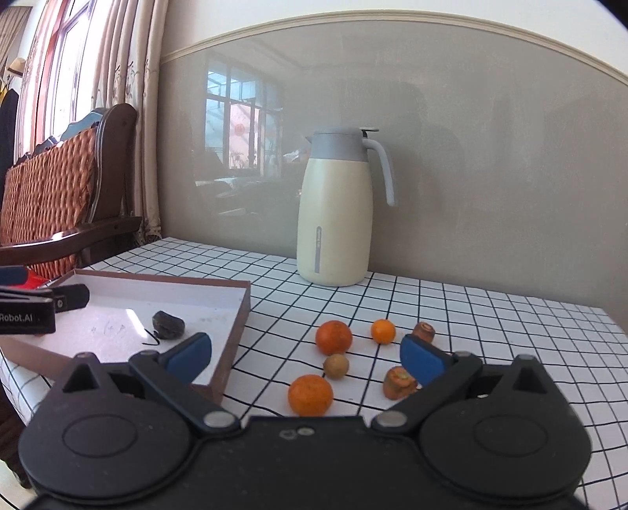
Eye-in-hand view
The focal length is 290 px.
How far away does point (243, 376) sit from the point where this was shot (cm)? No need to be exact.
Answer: 29
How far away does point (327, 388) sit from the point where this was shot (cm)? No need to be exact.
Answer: 24
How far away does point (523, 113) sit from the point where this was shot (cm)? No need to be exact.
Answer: 40
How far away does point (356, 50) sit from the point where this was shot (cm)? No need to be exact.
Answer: 48
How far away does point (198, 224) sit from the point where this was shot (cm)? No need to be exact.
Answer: 75
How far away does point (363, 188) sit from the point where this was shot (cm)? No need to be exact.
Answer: 47
